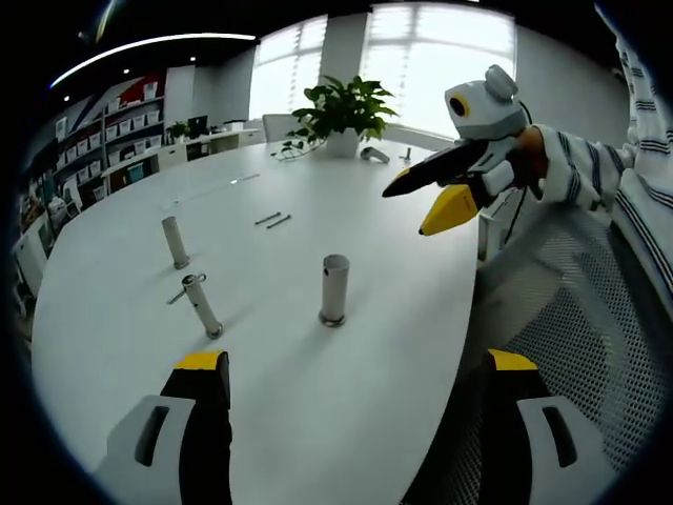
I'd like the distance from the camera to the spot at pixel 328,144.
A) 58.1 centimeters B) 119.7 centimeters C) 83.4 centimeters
C)
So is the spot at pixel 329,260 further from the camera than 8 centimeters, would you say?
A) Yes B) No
A)
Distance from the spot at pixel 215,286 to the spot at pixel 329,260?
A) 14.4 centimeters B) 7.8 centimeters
A)
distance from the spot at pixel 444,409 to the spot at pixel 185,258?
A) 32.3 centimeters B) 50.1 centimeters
A)
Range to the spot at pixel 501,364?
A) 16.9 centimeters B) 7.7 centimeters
B)
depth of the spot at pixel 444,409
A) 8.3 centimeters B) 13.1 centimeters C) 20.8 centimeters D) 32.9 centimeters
B)
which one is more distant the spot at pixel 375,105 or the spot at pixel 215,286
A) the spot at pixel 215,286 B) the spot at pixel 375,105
B)
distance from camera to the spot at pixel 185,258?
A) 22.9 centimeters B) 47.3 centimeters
A)
